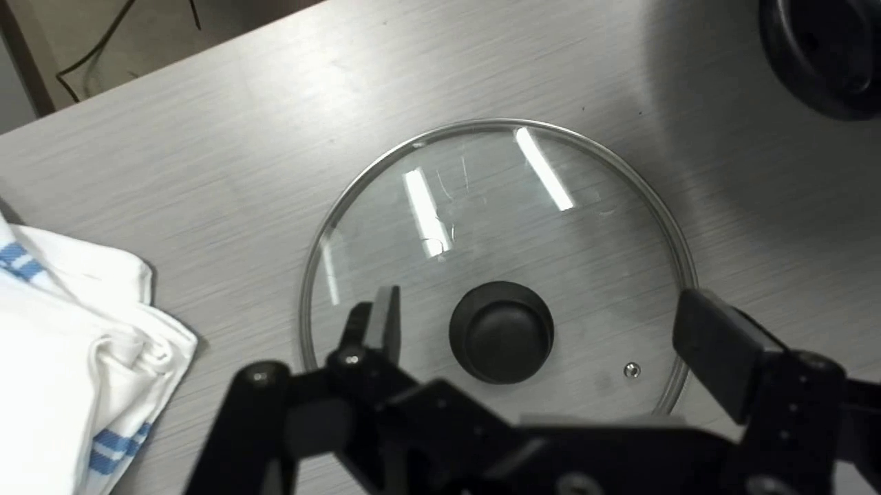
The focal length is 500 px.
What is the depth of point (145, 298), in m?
0.315
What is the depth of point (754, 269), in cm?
31.7
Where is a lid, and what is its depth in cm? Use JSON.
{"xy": [503, 218], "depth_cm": 31.5}
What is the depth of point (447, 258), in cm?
31.8
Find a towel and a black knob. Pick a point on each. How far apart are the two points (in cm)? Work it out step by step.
Towel: at (96, 351), depth ≈ 28.3 cm
Black knob: at (500, 322), depth ≈ 26.6 cm
Offset in the image plane ≈ 22.5 cm
Depth offset = 28.3 - 26.6 = 1.7 cm
Total distance = sqrt(offset in the image plane^2 + depth offset^2) = sqrt(22.5^2 + 1.7^2) = 22.6 cm
